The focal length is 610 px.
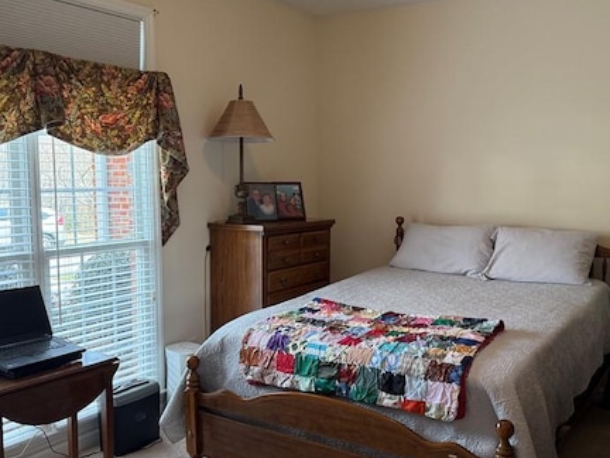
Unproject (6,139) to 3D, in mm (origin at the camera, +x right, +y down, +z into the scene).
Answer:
(-1255, -377, 2647)

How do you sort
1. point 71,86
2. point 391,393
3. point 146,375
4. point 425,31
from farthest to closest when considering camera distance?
point 425,31 → point 146,375 → point 71,86 → point 391,393

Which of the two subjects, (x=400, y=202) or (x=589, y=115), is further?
(x=400, y=202)

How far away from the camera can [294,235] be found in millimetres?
3761

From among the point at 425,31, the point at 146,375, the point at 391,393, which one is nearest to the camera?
the point at 391,393

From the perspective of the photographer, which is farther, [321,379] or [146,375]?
[146,375]

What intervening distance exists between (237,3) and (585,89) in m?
2.21

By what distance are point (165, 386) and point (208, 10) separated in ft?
7.28

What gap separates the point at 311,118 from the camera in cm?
461

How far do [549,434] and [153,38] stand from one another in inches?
108

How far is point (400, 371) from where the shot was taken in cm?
211

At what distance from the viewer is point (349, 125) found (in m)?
4.53

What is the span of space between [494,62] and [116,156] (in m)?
2.42

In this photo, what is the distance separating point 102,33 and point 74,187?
2.57 feet

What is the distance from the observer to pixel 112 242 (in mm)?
3245

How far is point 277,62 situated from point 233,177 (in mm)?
919

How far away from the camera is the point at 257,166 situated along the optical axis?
4.12 m

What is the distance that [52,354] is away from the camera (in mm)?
2422

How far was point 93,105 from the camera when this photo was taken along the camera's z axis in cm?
299

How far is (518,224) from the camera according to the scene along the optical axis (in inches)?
153

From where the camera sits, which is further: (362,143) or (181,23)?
(362,143)

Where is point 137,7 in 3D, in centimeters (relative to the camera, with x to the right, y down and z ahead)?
(-87, -116, 326)

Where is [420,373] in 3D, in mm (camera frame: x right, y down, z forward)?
(398, 500, 2071)
